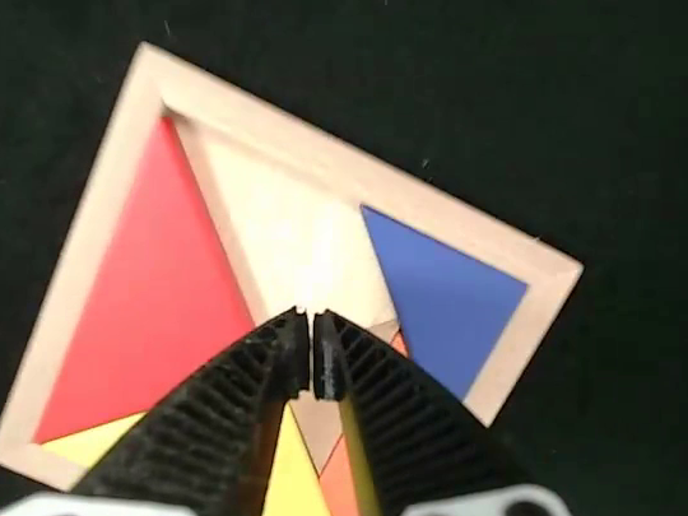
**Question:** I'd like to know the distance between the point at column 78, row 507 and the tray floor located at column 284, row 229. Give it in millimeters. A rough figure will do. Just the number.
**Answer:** 93

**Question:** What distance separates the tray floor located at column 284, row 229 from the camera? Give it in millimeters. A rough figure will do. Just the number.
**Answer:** 159

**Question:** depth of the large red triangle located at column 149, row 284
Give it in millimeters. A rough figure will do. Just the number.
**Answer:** 157

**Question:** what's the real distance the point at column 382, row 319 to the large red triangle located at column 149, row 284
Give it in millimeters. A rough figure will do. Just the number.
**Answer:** 65

